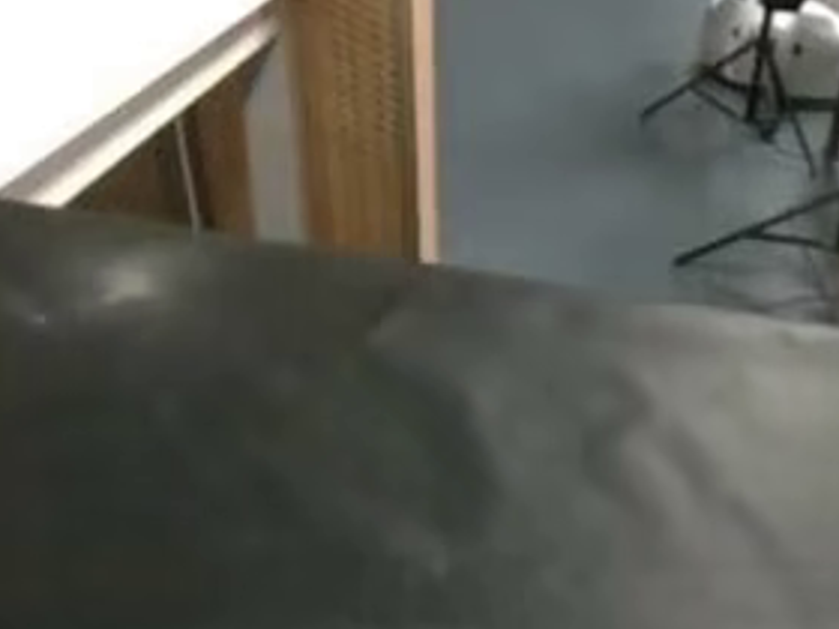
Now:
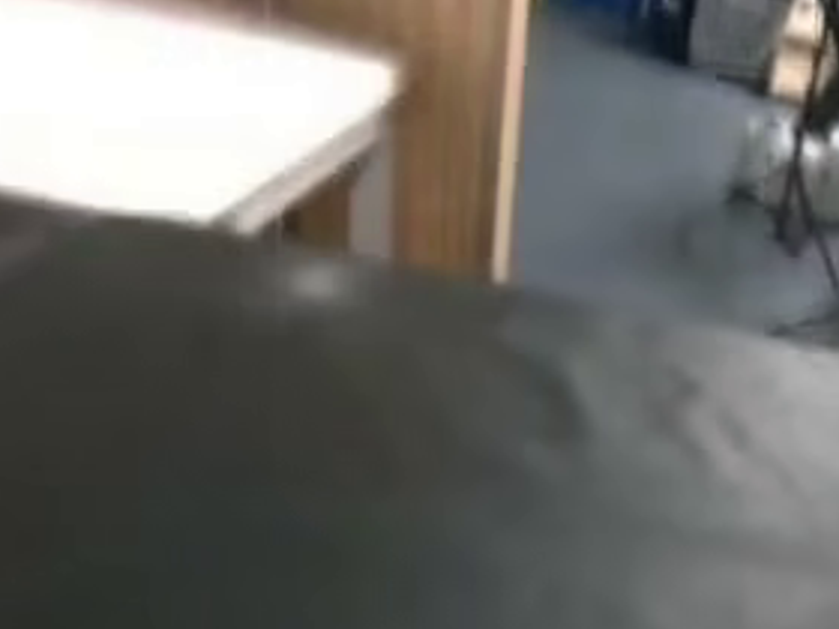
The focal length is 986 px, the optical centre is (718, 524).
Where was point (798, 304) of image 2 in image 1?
[772, 195]
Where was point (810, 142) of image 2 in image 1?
[780, 13]
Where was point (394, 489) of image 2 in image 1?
[207, 620]
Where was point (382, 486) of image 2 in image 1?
[188, 618]
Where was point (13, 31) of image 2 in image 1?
out of view
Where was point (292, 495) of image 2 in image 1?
out of view
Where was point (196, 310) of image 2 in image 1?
out of view
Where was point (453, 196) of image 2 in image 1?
[366, 110]
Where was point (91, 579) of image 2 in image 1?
out of view
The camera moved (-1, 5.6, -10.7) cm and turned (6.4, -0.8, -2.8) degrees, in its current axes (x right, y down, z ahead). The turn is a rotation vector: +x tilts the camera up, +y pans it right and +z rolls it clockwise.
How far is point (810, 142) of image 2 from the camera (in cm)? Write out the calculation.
Same point in image 1: (780, 13)
Lens distortion: small
With the camera's turn undone = (780, 13) rotated by (-6.4, 0.8, 2.8) degrees = (812, 149)
Shift in y = 149 - 142 = 7 px, too small to triangulate
Estimated depth: about 355.2 cm
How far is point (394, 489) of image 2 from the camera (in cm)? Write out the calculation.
Same point in image 1: (207, 620)
Lens distortion: small
With the camera's turn undone = (207, 620) rotated by (-6.4, 0.8, 2.8) degrees = (210, 707)
Shift in y = 707 - 489 = 218 px
Pixels from centre = 707 - 524 = 183 px
Depth = (focal length * move down - pixels from centre * move ahead) / shift = (986 * 5.6 - 183 * (-10.7)) / 218 = (5521.6 - (-1958.1)) / 218 = 7479.7 / 218 = 34.3 cm
